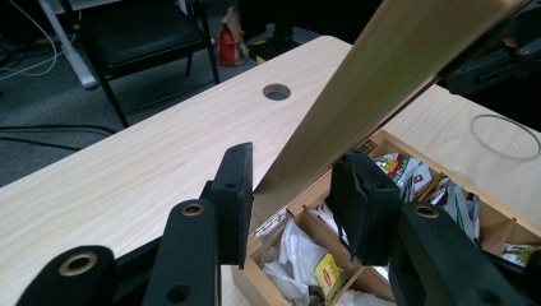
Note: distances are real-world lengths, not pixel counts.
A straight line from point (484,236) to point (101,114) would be 1508 millimeters long.
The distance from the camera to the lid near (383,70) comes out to 49 millimeters.
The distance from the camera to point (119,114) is 1057 millimeters.
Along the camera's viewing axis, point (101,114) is 1337 millimeters out.
